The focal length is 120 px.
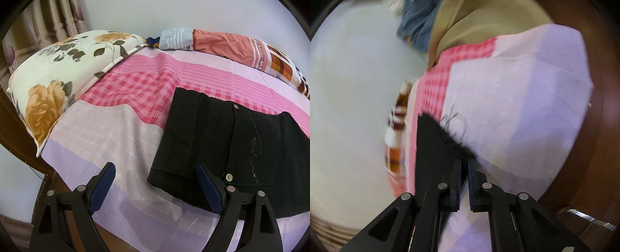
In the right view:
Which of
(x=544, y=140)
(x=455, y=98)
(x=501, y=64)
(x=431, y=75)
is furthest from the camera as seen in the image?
(x=431, y=75)

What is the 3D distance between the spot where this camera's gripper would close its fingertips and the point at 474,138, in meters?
0.03

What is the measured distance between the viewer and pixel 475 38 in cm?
23.9

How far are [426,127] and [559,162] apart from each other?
0.23 metres

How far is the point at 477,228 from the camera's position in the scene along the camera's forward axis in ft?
0.37

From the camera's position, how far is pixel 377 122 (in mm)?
635

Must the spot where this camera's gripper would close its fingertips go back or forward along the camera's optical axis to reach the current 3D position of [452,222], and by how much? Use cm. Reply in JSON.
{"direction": "forward", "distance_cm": 3.4}

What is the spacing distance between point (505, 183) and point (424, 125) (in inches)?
8.20

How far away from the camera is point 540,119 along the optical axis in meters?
0.08

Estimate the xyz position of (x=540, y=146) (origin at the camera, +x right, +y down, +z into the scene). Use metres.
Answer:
(0.062, 0.012, 0.081)

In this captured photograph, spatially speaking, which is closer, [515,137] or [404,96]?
[515,137]

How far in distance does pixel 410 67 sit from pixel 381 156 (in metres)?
0.65

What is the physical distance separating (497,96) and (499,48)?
0.510 feet

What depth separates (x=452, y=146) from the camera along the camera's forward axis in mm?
163

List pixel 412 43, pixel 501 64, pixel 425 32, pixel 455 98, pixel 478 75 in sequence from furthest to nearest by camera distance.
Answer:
pixel 412 43 > pixel 425 32 > pixel 455 98 > pixel 478 75 > pixel 501 64

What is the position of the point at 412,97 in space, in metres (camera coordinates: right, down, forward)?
(-0.230, -0.153, 0.485)

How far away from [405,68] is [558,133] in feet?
2.73

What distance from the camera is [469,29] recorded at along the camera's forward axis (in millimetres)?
237

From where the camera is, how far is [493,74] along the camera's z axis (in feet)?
0.37

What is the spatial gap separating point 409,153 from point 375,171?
526 mm

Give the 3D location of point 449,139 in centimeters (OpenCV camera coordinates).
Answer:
(-2.1, 1.1, 17.2)

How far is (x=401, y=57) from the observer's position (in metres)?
0.59

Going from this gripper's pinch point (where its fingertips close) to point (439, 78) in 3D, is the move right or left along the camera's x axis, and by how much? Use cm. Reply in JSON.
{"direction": "left", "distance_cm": 5.1}

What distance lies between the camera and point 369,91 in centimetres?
54.7

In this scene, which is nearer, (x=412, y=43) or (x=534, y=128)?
(x=534, y=128)

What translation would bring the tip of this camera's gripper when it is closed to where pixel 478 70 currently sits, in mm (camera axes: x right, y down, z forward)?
(16, -111, 1)

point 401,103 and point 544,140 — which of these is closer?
point 544,140
